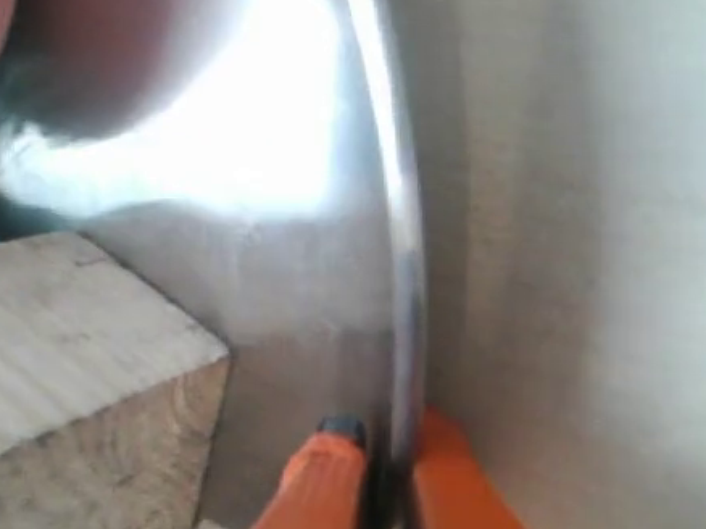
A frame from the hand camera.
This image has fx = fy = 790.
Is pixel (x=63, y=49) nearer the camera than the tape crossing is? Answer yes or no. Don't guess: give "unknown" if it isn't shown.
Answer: unknown
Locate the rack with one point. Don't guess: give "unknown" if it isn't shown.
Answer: unknown
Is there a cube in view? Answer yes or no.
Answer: yes
